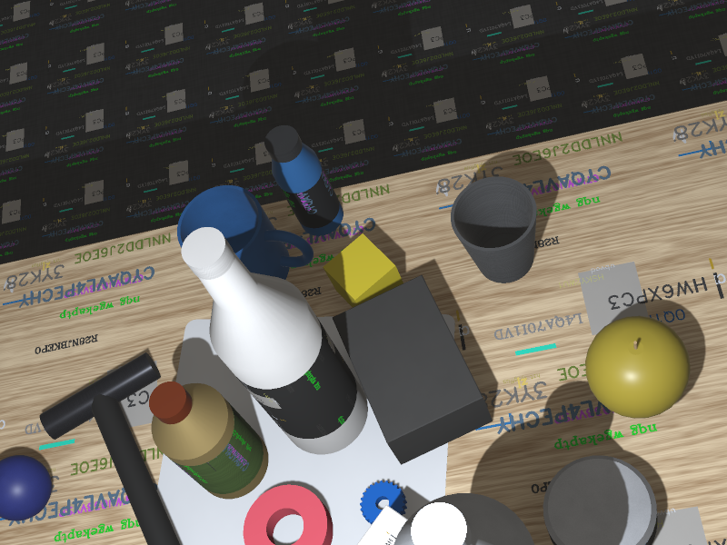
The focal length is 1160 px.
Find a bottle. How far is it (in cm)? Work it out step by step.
Pixel: (207, 439)
Endpoints: (178, 465), (234, 408)
Size in the image = √((234 - 178)² + (465 - 408)²) = 80 px
Real size ≈ 6.2 cm
Distance from the camera = focal length × real size / size in the image = 1160 × 6.2 / 80 = 89.9 cm
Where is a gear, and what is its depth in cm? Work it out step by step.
Pixel: (379, 495)
Endpoints: (362, 506), (404, 494)
Size in the image = √((404 - 362)² + (506 - 494)²) = 44 px
Real size ≈ 3.6 cm
Distance from the camera = focal length × real size / size in the image = 1160 × 3.6 / 44 = 94.9 cm
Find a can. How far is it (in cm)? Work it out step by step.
Pixel: (600, 504)
Endpoints: (544, 500), (654, 500)
Size in the image = 654 - 544 = 110 px
Real size ≈ 8.2 cm
Distance from the camera = focal length × real size / size in the image = 1160 × 8.2 / 110 = 86.5 cm
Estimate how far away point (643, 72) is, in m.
2.17
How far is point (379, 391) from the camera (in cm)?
93.9
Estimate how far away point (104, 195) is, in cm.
233.3
